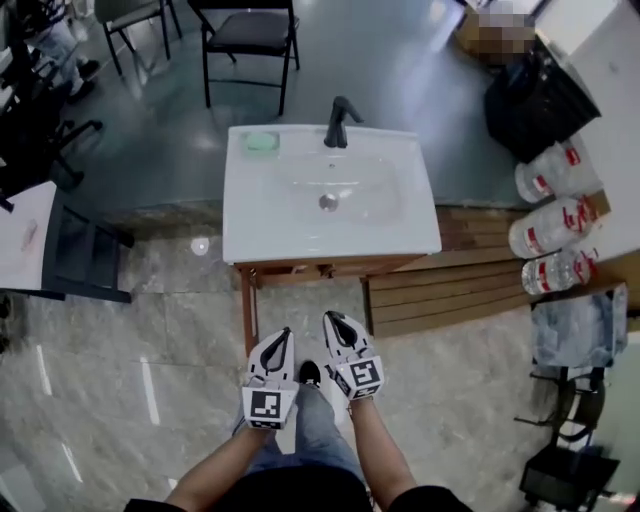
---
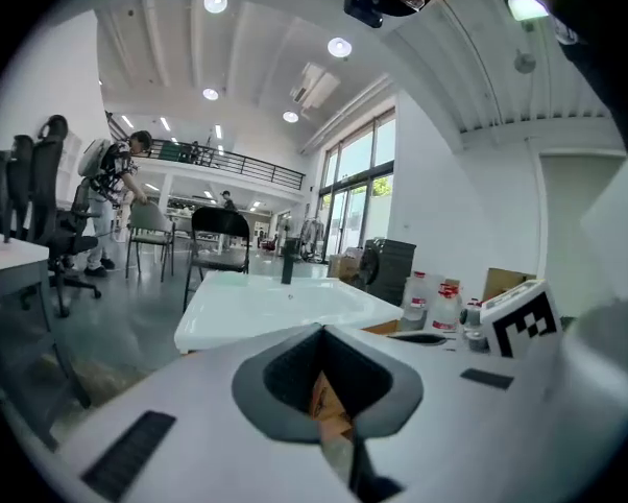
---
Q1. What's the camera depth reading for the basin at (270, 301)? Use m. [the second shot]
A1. 0.43 m

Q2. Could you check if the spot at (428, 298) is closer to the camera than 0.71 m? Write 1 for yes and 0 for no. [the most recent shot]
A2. 0

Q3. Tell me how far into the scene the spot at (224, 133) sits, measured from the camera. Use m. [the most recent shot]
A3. 4.65 m

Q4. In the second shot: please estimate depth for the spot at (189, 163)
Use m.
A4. 4.32 m

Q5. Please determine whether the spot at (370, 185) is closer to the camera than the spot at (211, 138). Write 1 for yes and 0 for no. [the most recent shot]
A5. 1

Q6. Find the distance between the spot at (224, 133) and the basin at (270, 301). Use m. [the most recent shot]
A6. 7.01 m

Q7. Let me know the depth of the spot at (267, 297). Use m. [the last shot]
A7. 0.45 m

